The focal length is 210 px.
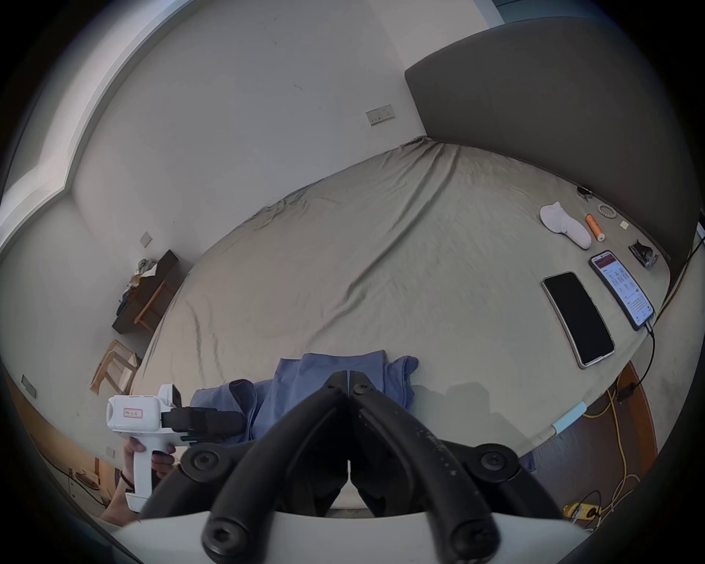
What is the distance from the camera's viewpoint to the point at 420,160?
80.6cm

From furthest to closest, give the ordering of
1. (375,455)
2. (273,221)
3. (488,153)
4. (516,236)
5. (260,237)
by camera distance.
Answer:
1. (273,221)
2. (260,237)
3. (488,153)
4. (516,236)
5. (375,455)

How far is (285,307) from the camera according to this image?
464 millimetres

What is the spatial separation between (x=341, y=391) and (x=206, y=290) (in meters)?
0.98

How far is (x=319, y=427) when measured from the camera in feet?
0.20

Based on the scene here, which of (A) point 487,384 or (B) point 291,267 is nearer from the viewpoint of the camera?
(A) point 487,384

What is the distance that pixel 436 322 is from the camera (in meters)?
0.29

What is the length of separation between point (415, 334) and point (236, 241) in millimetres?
1196

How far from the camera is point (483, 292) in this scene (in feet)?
0.94

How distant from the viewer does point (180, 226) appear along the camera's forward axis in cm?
130.5

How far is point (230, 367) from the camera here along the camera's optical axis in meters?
0.40

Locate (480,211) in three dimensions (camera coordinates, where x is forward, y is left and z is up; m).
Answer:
(0.417, -0.302, 0.167)

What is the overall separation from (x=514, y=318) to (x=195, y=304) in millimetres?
1075

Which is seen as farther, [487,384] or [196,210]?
[196,210]

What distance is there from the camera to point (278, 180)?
126.4 centimetres

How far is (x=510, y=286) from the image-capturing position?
269 mm

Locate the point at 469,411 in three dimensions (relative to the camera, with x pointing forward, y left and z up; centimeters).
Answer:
(18.8, -13.6, -15.0)

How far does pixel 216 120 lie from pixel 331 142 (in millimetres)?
808

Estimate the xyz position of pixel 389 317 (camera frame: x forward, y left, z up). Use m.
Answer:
(0.333, -0.060, -0.058)

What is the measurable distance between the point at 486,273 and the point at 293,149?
1.34 metres

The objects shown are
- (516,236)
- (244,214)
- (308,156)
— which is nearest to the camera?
(516,236)

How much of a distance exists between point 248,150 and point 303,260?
1098 mm

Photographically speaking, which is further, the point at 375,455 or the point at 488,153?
the point at 488,153
